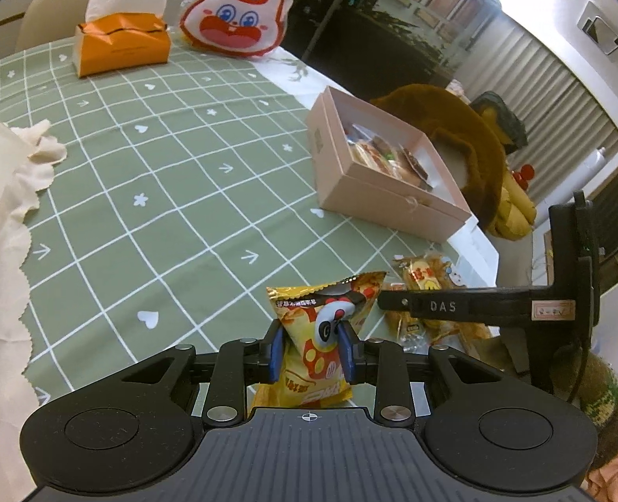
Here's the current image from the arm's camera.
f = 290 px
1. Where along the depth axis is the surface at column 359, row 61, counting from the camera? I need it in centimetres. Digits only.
189.7
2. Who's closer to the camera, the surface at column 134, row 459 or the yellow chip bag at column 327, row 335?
surface at column 134, row 459
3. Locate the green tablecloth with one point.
column 150, row 194
